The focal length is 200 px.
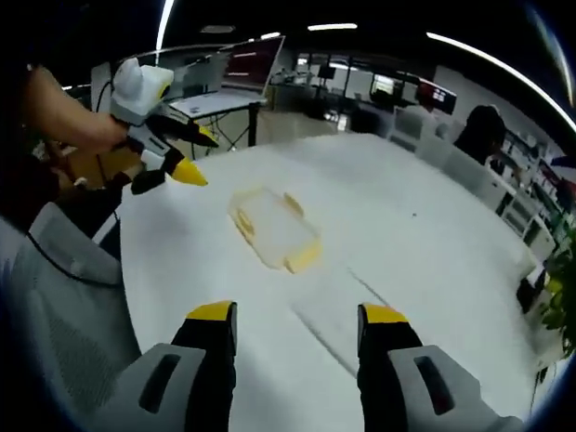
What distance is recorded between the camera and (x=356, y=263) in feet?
0.958

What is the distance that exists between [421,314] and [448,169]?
92.2cm

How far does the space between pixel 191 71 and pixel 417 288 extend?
514.0cm

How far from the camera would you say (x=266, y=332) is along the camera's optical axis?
0.200m

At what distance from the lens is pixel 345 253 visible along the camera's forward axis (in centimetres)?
30.7

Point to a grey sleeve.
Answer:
(54,271)

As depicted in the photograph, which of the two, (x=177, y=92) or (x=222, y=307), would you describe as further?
(x=177, y=92)

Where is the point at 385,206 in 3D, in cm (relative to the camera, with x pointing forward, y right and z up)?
(42.6, 22.9, 2.3)

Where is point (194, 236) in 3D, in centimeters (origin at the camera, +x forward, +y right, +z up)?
(30.1, -15.6, -3.4)

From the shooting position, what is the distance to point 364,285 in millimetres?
261

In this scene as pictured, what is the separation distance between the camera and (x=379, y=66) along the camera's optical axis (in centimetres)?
329.0

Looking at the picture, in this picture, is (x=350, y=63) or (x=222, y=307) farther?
(x=350, y=63)

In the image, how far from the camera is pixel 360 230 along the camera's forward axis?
1.153ft

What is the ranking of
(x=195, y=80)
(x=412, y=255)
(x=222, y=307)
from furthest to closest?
(x=195, y=80) > (x=412, y=255) > (x=222, y=307)

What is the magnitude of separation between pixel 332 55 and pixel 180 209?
543.0cm

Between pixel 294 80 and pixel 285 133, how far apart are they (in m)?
2.521

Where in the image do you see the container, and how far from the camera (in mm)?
[272, 229], 331 mm

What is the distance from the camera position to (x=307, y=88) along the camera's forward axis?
432.4 cm

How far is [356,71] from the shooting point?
11.809 ft
